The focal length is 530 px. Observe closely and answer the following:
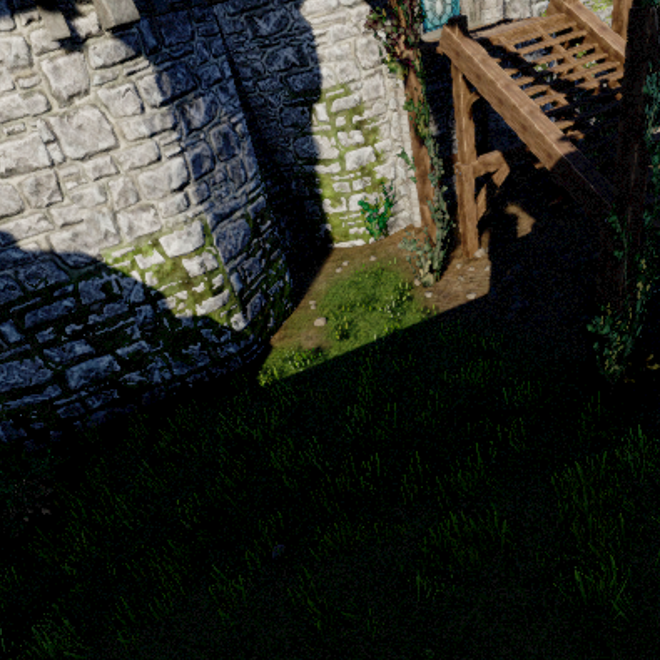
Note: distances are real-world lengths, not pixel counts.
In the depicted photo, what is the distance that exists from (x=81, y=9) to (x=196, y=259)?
4.59 m

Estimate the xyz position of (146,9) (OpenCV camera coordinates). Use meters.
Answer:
(-3.23, -5.62, 9.89)

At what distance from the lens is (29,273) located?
10.5m

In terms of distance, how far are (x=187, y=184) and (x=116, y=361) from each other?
415cm

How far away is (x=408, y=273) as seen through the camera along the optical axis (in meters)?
15.2

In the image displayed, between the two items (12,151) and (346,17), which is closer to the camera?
(12,151)

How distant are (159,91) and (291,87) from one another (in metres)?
6.23

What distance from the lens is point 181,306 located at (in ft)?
38.9

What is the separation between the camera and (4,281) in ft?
34.1

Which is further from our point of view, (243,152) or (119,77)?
(243,152)

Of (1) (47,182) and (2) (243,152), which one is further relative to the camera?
(2) (243,152)

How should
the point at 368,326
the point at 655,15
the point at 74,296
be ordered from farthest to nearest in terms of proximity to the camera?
1. the point at 368,326
2. the point at 74,296
3. the point at 655,15

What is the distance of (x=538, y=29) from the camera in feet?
42.3

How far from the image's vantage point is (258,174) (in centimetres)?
1325

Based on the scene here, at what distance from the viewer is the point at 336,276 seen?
16090 millimetres

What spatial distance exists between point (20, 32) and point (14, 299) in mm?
4625

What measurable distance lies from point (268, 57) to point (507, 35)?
21.0 feet

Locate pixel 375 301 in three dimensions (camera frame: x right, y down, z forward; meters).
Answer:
(1.22, -0.73, 14.31)

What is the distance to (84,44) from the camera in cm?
936

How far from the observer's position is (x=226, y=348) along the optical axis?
12.7 meters

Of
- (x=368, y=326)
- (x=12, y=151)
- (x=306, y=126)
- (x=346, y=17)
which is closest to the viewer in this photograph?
(x=12, y=151)

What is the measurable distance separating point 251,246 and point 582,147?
292 inches

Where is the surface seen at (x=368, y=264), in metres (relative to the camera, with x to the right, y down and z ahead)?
(1.18, -1.93, 16.28)
